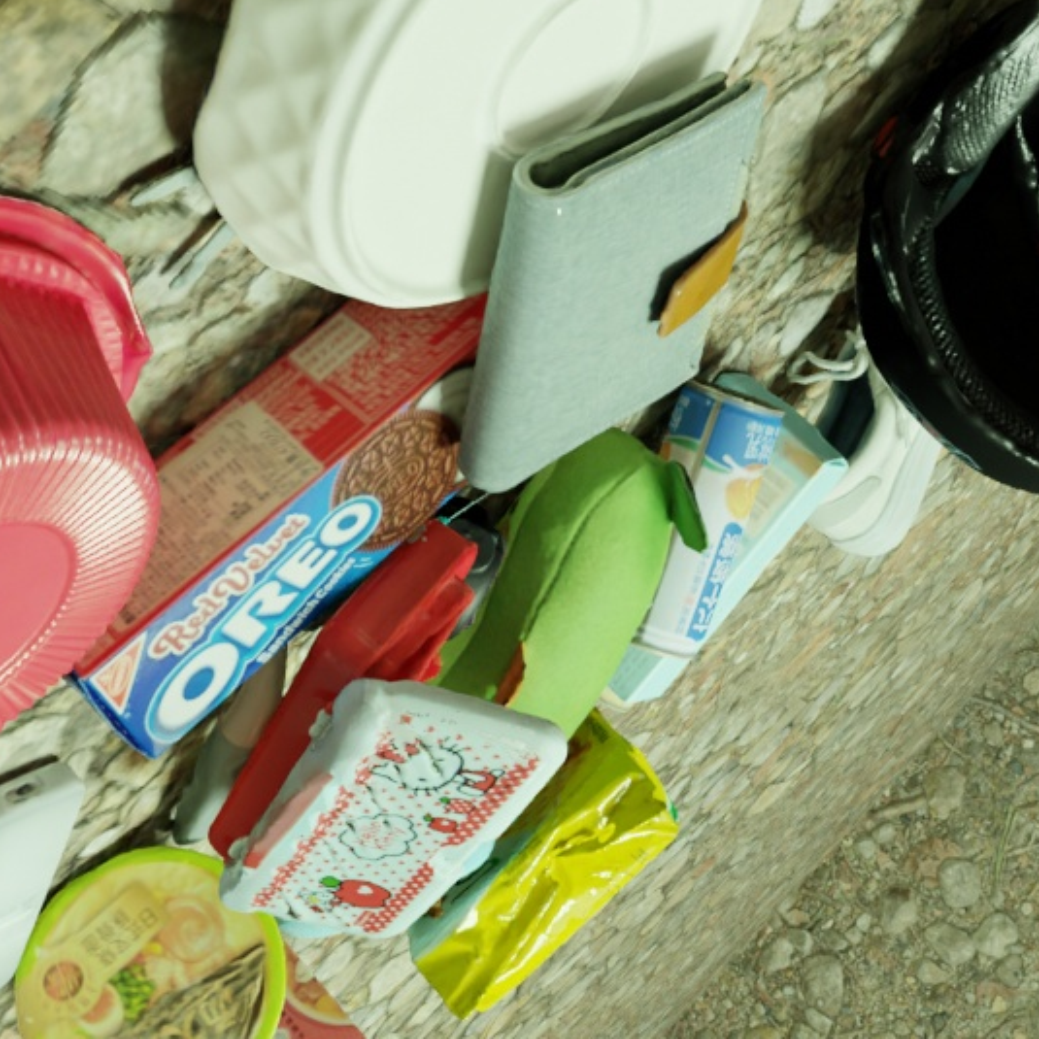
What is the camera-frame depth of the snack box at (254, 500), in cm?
59.8
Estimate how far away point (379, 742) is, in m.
0.617
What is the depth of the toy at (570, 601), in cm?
83.7
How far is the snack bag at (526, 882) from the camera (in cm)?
99.6
